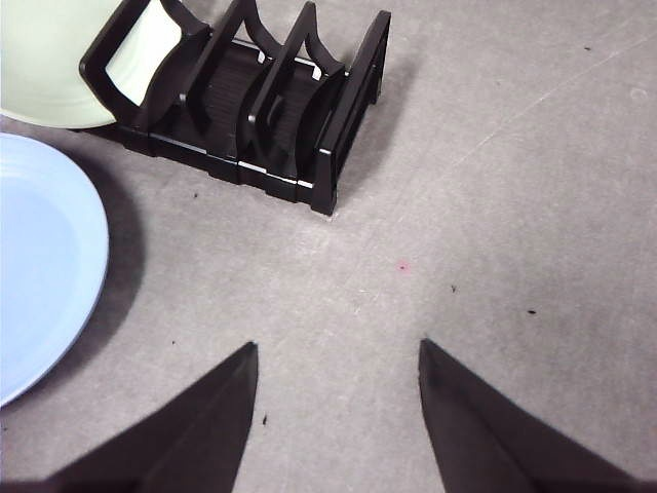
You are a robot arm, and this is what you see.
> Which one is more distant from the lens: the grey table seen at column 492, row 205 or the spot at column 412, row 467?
The grey table seen at column 492, row 205.
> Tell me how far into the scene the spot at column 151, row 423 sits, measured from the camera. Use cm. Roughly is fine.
8 centimetres.
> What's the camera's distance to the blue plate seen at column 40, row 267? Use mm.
315 millimetres.
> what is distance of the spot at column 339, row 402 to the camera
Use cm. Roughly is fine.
29 centimetres.
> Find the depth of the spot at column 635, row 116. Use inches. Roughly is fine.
15 inches.
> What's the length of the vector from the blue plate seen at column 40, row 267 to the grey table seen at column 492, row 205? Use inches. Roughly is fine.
13 inches.
